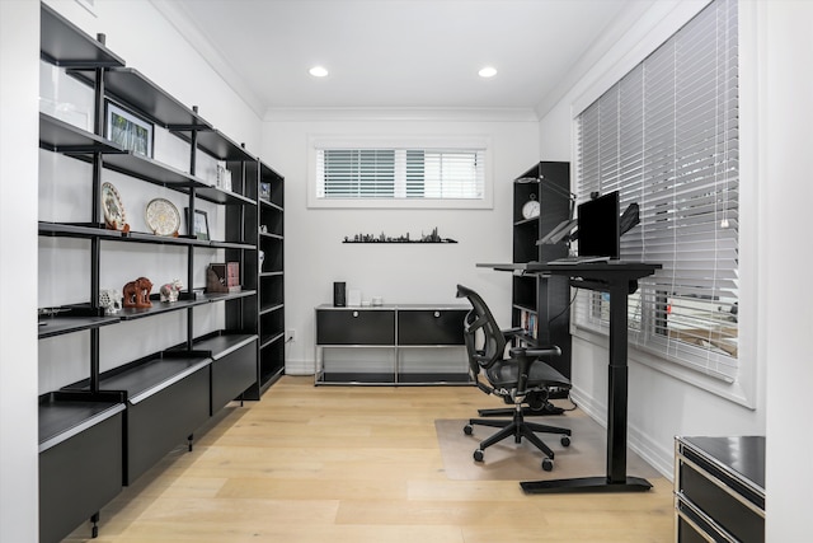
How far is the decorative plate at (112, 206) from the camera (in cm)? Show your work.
Endpoints: (106, 181), (118, 230)
Physical size ≈ 24.7 cm
Size in the image = √((118 - 106)² + (230 - 181)²) = 50 px
Focal length ≈ 450 px
Distance from the camera = focal length × physical size / size in the image = 450 × 24.7 / 50 = 222.3 cm
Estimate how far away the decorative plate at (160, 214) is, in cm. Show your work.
Endpoints: (162, 197), (162, 235)
Physical size ≈ 23.3 cm
Size in the image = 235 - 197 = 38 px
Distance from the camera = focal length × physical size / size in the image = 450 × 23.3 / 38 = 275.9 cm
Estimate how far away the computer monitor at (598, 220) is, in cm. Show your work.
Endpoints: (611, 191), (611, 259)
Physical size ≈ 38.9 cm
Size in the image = 259 - 191 = 68 px
Distance from the camera = focal length × physical size / size in the image = 450 × 38.9 / 68 = 257.4 cm
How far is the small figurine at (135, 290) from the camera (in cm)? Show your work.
Endpoints: (138, 277), (138, 308)
Physical size ≈ 16.0 cm
Size in the image = 308 - 277 = 31 px
Distance from the camera = focal length × physical size / size in the image = 450 × 16.0 / 31 = 232.3 cm
